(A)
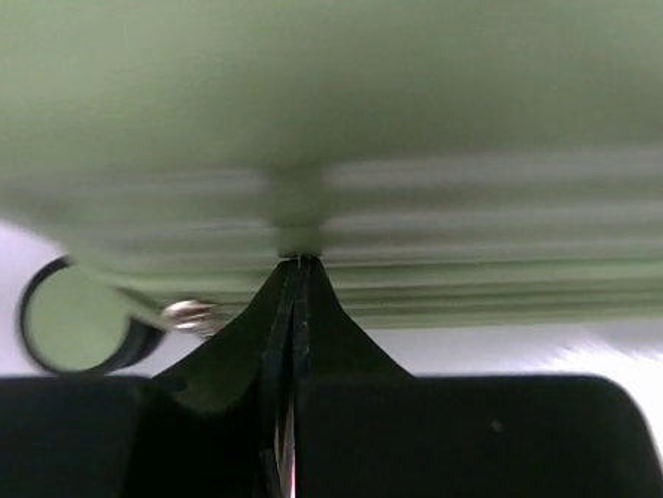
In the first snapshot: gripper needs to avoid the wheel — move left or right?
Right

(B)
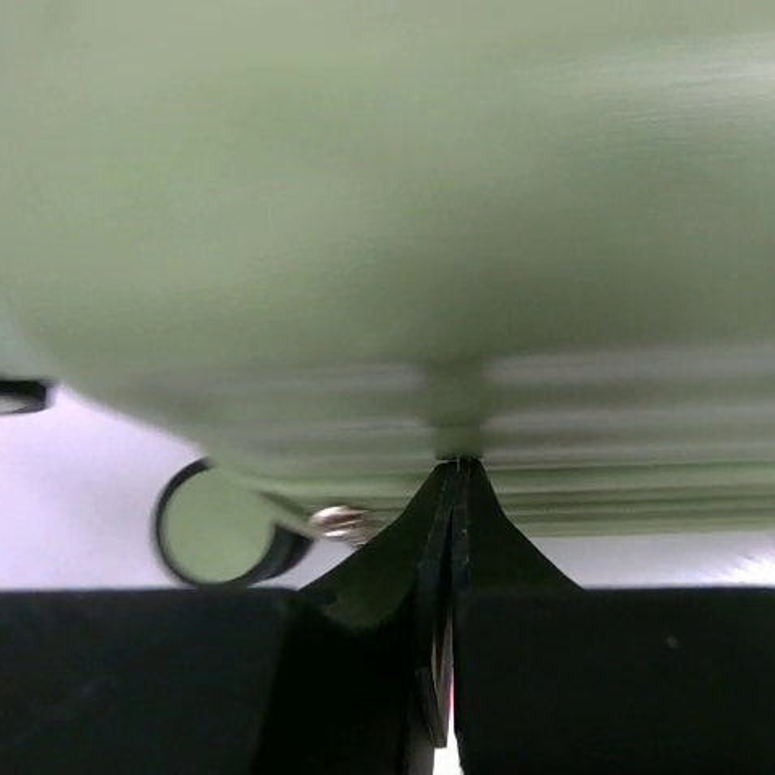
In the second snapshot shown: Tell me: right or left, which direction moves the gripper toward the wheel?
Left

